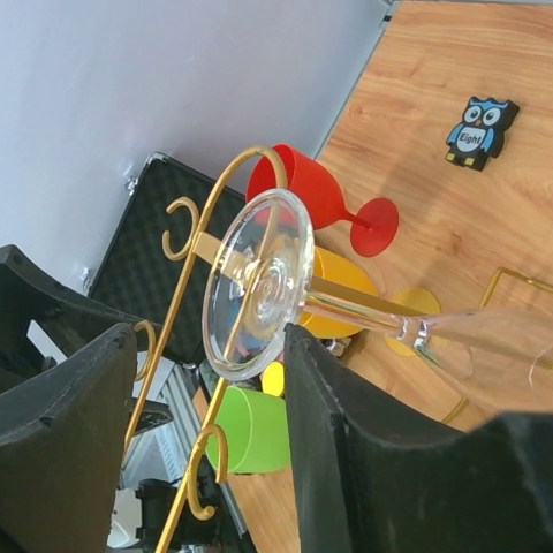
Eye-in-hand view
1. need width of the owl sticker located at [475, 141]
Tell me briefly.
It measures about 4.8 centimeters.
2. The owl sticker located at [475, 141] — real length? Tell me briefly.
I make the owl sticker located at [475, 141] about 7.0 centimeters.
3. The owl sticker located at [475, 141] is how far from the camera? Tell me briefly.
The owl sticker located at [475, 141] sits about 49.5 centimeters away.
